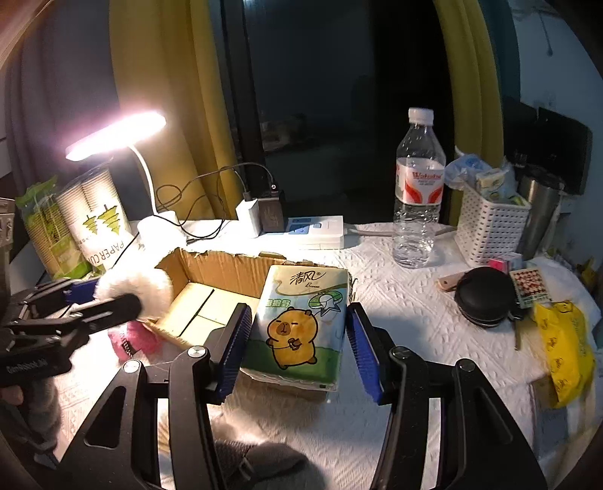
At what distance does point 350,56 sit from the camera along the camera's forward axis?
1.824ft

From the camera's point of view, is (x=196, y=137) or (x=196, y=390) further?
(x=196, y=137)

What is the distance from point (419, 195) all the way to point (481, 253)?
0.151 metres

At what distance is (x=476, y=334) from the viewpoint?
203mm

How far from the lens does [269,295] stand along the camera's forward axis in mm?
120

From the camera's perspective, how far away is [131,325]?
220 mm

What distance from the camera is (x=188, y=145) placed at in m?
0.512

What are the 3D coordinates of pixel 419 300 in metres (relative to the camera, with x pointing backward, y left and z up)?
(-0.268, -0.158, -0.071)

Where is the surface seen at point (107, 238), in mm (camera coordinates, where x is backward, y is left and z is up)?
(-364, 402, 17)

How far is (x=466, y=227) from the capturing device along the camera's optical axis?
12.16 inches

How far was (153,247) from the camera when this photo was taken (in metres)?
0.414

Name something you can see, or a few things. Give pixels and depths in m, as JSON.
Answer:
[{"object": "box", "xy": [226, 268], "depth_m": 0.299}, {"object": "tissue pack", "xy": [302, 324], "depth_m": 0.104}, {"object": "black round pouch", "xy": [486, 298], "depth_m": 0.201}, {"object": "white basket", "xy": [490, 226], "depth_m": 0.248}]

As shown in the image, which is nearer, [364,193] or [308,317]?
[308,317]

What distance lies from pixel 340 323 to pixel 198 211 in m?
0.595

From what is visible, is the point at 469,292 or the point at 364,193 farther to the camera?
the point at 364,193

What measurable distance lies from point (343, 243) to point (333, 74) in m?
0.584

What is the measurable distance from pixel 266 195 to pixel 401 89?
0.641m

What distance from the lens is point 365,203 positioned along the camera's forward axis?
828 millimetres
